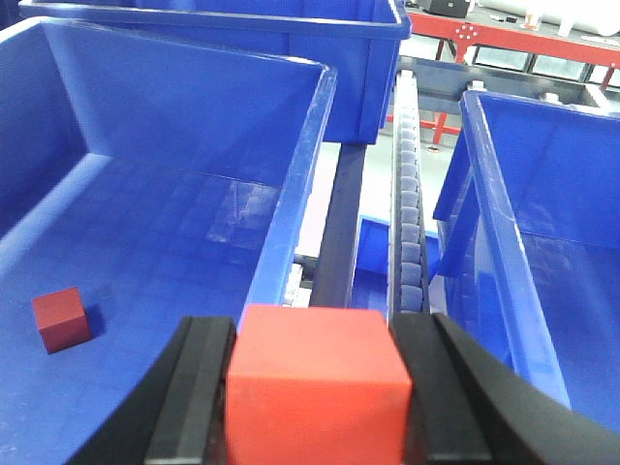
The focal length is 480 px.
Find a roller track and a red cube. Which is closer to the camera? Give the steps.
Roller track: pixel (409, 214), depth ≈ 63.4 cm
Red cube: pixel (319, 383), depth ≈ 8.4 cm
Comparison: 8.4 < 63.4
Answer: red cube
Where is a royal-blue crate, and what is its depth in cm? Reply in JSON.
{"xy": [292, 223], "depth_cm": 31.9}
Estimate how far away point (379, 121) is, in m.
0.671
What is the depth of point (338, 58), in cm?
60.5
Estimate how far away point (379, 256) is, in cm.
128.2
